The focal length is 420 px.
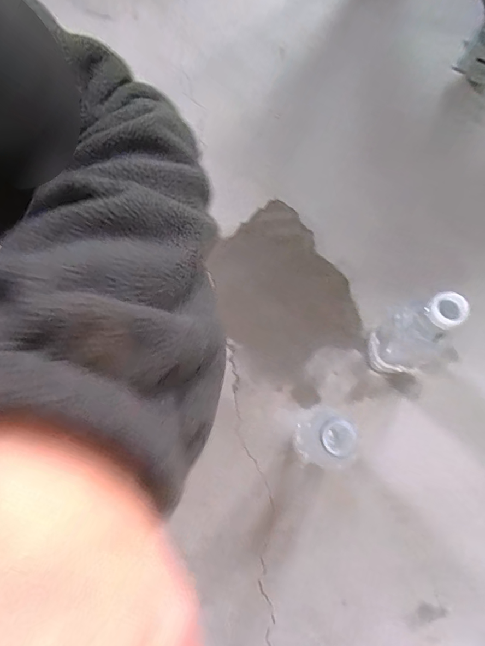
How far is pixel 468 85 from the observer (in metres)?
0.820

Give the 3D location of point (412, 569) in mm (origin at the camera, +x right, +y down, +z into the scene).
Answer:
(249, 362, 617)

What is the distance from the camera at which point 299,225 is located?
2.522 ft

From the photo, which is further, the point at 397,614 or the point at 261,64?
the point at 261,64

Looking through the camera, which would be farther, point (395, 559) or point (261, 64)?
point (261, 64)

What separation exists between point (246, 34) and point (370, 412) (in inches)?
34.51

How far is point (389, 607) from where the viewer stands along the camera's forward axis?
0.605m

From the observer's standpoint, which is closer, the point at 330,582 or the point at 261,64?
the point at 330,582

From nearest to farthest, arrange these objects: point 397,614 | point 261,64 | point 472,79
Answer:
1. point 397,614
2. point 472,79
3. point 261,64

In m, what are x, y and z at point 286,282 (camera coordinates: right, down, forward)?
(0.076, -0.071, 0.729)

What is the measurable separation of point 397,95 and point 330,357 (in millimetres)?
622

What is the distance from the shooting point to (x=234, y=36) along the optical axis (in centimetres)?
98.2

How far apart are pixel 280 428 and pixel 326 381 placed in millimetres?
108

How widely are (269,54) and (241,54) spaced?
9.6cm

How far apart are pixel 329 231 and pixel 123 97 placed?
25.92 inches

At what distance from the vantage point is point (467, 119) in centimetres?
88.4

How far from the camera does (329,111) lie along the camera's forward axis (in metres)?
0.890

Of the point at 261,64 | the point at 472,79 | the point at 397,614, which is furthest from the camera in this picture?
the point at 261,64

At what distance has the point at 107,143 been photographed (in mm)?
205

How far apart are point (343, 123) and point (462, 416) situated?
0.631m

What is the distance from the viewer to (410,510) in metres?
0.642

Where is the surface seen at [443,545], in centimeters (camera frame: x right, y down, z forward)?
(30.0, 33.1, 62.6)

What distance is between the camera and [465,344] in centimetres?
69.5
